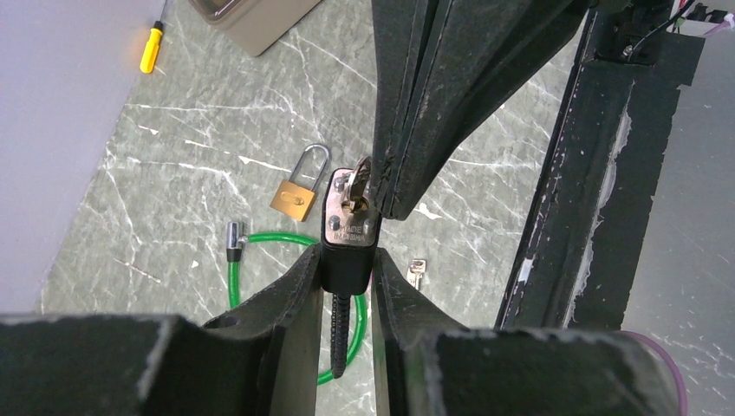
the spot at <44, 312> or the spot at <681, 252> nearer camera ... the spot at <681, 252>
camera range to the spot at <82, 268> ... 622 mm
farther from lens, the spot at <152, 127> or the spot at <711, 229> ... the spot at <152, 127>
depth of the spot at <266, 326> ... 73 mm
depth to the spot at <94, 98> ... 629 mm
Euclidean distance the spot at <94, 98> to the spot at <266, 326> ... 742 mm
